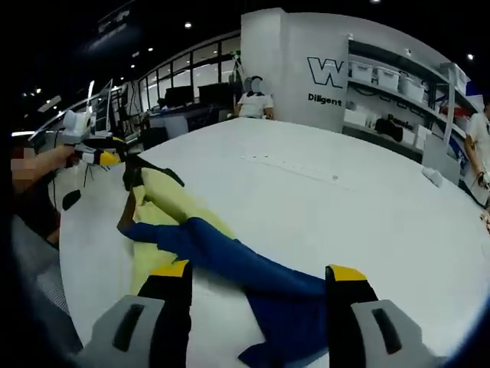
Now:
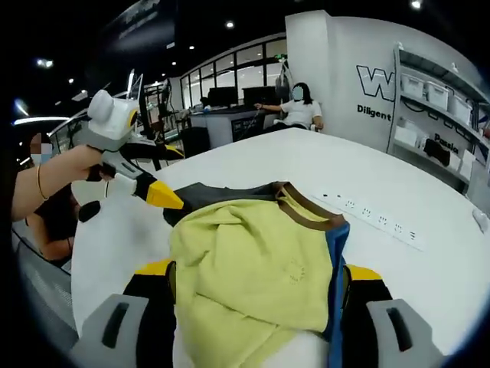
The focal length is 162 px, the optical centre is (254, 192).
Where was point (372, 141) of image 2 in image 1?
[323, 125]
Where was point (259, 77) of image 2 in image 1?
[214, 75]
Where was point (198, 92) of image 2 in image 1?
[156, 93]
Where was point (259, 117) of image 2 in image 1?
[213, 113]
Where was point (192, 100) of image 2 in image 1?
[150, 102]
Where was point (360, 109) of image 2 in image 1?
[310, 97]
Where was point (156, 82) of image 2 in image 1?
[115, 86]
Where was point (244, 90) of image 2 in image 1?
[200, 88]
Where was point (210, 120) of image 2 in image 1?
[167, 120]
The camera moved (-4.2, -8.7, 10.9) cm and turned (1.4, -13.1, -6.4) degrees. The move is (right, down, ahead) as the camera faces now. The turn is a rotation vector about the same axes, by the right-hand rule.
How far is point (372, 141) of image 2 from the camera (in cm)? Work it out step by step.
Match in image 1: (323, 125)
Lens distortion: too large to triangulate
Depth ≈ 176.0 cm
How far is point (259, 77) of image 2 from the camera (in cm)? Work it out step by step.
Match in image 1: (214, 75)
Lens distortion: too large to triangulate
Depth ≈ 292.9 cm
